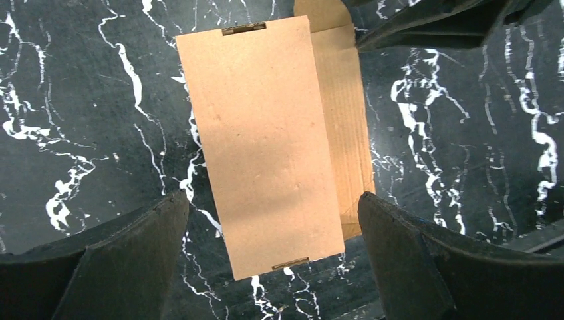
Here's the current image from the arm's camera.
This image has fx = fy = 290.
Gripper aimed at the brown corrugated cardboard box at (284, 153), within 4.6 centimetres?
Yep
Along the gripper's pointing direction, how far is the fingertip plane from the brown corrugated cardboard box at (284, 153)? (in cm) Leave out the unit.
5.7
